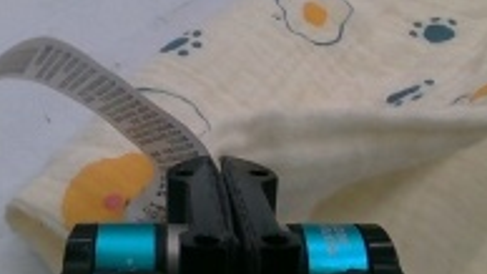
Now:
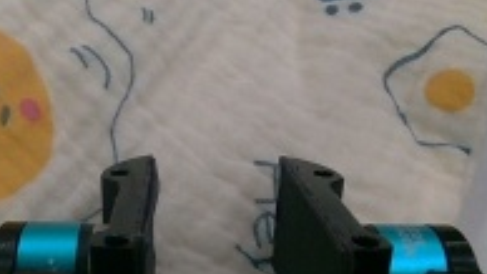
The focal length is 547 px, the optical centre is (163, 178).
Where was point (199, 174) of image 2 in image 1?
out of view
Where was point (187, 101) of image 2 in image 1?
out of view
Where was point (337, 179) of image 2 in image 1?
on the gripper
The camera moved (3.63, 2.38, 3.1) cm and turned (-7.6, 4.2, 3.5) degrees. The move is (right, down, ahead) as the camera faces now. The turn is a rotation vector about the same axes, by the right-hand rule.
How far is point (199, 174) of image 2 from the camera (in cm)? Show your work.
In image 1: out of view, so can't triangulate
Estimated depth ~ 10.2 cm
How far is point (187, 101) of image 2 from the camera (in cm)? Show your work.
In image 1: out of view, so can't triangulate
Estimated depth ~ 12.8 cm
